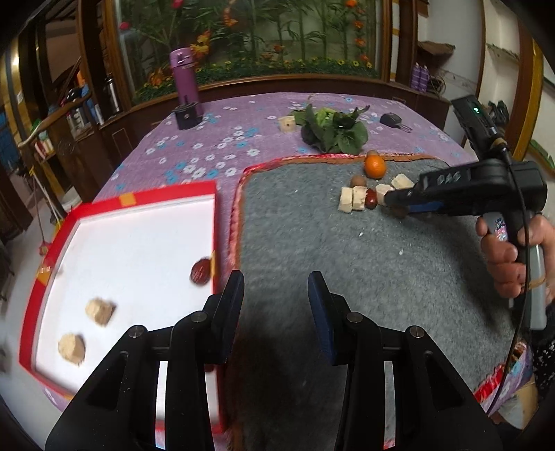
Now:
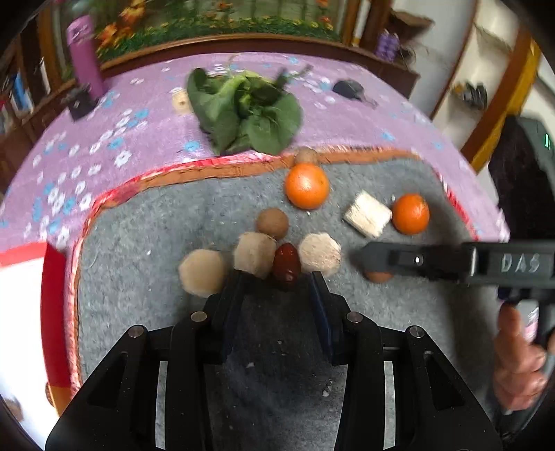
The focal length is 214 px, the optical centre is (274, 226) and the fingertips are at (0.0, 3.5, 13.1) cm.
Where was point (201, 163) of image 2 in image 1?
[316, 156]
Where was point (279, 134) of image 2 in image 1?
[356, 144]
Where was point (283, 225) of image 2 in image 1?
[364, 184]
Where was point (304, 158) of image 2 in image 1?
[372, 154]
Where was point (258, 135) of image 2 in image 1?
[343, 145]
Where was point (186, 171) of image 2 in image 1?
[309, 158]
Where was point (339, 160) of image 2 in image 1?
[389, 159]
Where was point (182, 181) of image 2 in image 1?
[308, 162]
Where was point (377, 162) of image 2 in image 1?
[411, 161]
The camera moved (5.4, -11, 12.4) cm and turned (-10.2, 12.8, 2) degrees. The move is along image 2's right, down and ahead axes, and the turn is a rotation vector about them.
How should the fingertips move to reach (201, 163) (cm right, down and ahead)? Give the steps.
Same point in image 1: (316, 156)
Lens distortion: too large to triangulate
Depth ≈ 17.2 cm
Right of the camera ≈ -6.4 cm
Down from the camera ≈ -5.5 cm
Offset = (right, down, depth) - fingertips = (-6.4, -5.5, 17.2) - (0.0, 3.5, 13.1) = (-6.4, -9.0, 4.1) cm
Would the fingertips close on that exact spot? no
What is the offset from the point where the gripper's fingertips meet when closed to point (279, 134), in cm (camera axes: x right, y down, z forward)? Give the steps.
Same point in image 1: (356, 144)
Lens distortion: too large to triangulate
Depth ≈ 18.0 cm
Right of the camera ≈ 0.4 cm
Down from the camera ≈ -8.3 cm
Offset = (right, down, depth) - fingertips = (0.4, -8.3, 18.0) - (0.0, 3.5, 13.1) = (0.4, -11.8, 4.9) cm
Would the fingertips close on that exact spot? no
